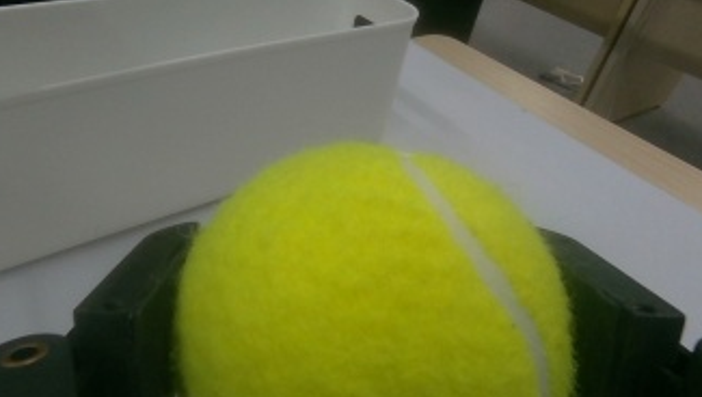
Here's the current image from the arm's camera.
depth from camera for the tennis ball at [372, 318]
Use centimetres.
The tennis ball at [372, 318] sits about 4.7 cm away.
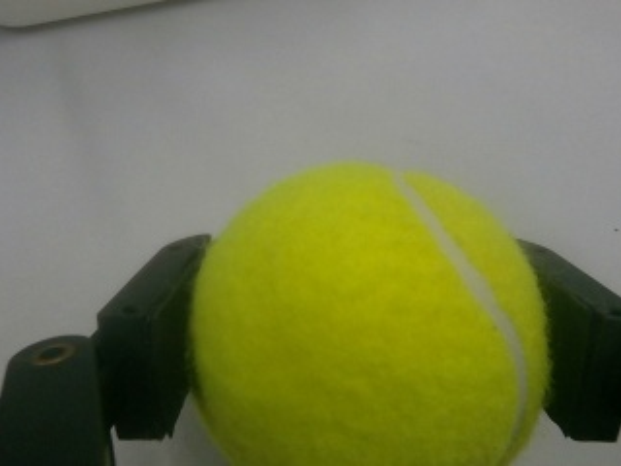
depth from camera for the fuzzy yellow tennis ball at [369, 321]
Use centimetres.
The fuzzy yellow tennis ball at [369, 321] sits about 5.6 cm away.
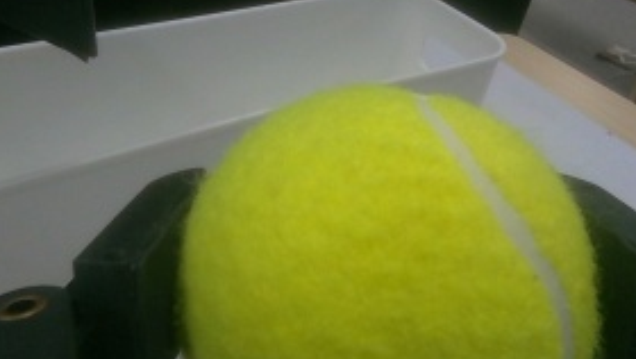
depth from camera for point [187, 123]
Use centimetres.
Point [187, 123] sits about 27.9 cm away.
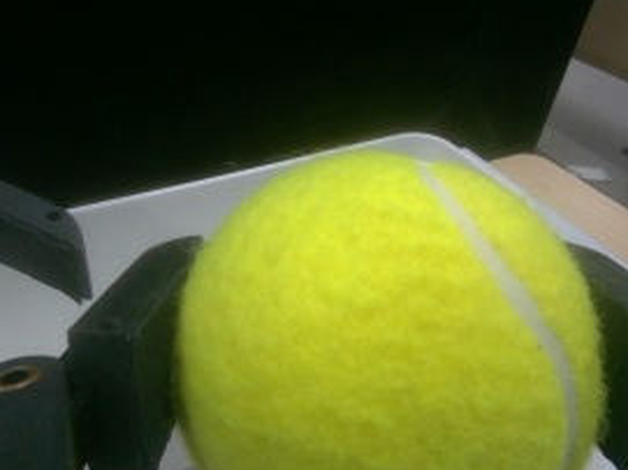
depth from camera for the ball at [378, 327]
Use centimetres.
The ball at [378, 327] sits about 4.7 cm away.
